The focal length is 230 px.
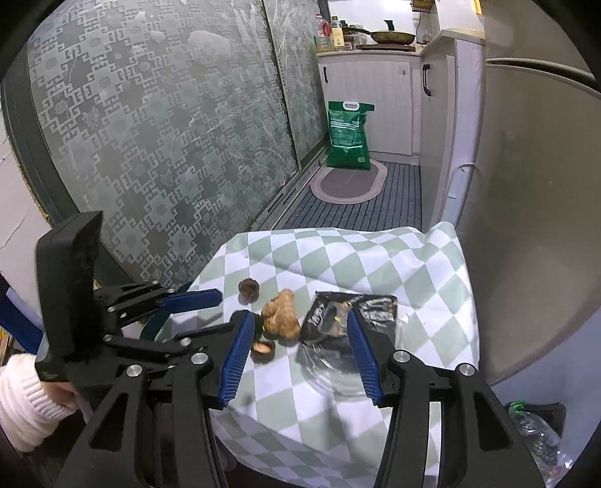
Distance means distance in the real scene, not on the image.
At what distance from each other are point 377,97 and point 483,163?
1028 mm

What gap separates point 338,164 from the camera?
1324 mm

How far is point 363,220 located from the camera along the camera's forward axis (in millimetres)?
973

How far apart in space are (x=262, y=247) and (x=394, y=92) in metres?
1.28

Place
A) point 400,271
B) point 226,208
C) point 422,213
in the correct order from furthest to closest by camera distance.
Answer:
point 422,213 → point 226,208 → point 400,271

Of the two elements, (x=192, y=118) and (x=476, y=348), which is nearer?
(x=476, y=348)

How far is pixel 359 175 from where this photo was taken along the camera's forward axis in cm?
124.1

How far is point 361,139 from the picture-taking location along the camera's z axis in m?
1.20

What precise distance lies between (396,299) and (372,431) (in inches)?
4.17

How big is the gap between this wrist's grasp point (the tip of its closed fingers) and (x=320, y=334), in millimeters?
45

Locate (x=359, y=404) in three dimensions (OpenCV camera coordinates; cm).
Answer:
(4.2, 10.9, 13.6)

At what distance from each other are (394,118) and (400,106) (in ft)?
0.29

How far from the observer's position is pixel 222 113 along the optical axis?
1.920ft

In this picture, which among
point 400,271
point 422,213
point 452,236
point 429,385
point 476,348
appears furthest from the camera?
point 422,213

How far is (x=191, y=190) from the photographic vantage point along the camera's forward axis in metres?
0.56

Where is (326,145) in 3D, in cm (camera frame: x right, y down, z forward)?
(17.6, -70.9, 140.6)

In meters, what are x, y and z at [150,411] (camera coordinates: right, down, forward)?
(-0.048, 0.050, 0.048)

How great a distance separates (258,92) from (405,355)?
91.2 cm

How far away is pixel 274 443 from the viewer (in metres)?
0.14

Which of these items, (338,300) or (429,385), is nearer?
(429,385)

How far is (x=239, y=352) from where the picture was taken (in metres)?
0.09

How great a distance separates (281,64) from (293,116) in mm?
285

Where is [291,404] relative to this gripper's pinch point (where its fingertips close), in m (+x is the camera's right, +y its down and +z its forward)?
(-0.008, 0.073, 0.012)

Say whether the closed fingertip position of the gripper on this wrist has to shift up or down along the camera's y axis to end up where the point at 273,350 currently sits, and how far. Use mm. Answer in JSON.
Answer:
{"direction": "down", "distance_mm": 46}

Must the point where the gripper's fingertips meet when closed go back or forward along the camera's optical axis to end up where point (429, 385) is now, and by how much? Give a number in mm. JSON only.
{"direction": "back", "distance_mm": 68}

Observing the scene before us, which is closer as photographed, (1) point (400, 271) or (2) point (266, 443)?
(2) point (266, 443)

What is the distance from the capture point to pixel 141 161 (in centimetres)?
40.1
